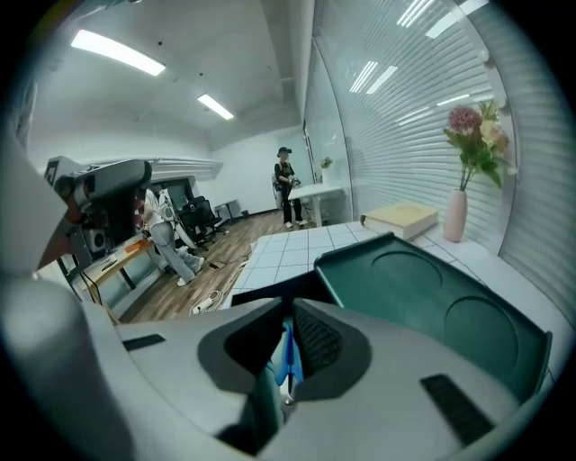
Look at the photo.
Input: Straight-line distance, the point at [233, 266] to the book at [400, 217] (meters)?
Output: about 2.09 meters
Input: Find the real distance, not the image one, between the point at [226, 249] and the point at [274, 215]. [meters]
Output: about 2.03 meters
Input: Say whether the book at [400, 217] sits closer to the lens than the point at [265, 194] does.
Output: yes
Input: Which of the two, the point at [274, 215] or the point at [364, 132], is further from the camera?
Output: the point at [274, 215]
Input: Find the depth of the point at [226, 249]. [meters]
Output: about 2.54 meters
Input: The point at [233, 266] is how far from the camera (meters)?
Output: about 1.96 meters
